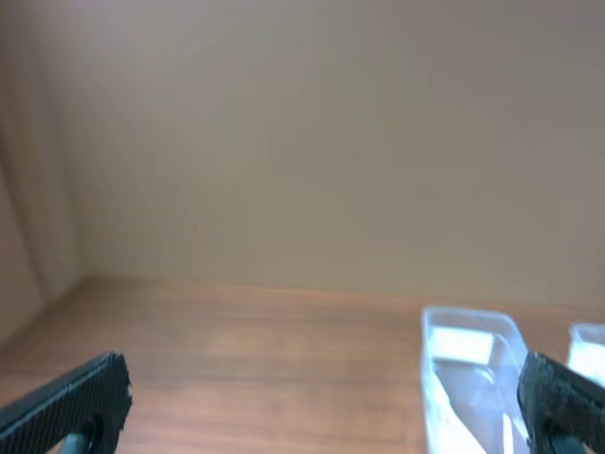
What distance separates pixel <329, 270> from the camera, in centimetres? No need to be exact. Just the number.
79
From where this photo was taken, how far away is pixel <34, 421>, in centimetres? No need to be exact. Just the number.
7
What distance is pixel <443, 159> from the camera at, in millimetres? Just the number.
669
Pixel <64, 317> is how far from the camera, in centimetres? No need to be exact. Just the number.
75
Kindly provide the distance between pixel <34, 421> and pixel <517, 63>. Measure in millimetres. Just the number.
695
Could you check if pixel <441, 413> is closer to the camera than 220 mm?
No.
